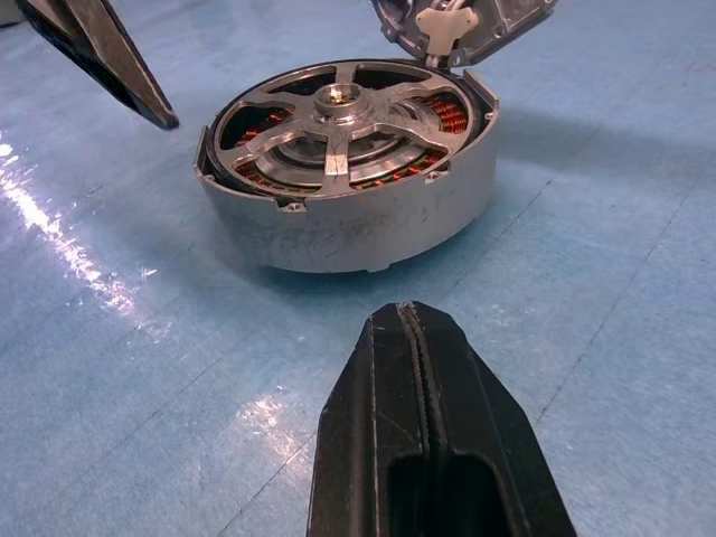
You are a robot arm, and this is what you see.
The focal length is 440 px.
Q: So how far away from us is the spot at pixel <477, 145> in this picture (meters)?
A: Roughly 0.126 meters from the viewpoint.
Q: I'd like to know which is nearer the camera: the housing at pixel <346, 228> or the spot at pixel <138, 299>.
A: The housing at pixel <346, 228> is in front.
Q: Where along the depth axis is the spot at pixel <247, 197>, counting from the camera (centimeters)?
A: I'd estimate 12.1 centimeters.
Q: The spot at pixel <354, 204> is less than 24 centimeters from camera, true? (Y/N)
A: Y
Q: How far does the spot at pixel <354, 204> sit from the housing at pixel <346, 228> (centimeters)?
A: Straight line: 0.8 centimeters.
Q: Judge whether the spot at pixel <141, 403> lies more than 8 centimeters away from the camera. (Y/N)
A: Y
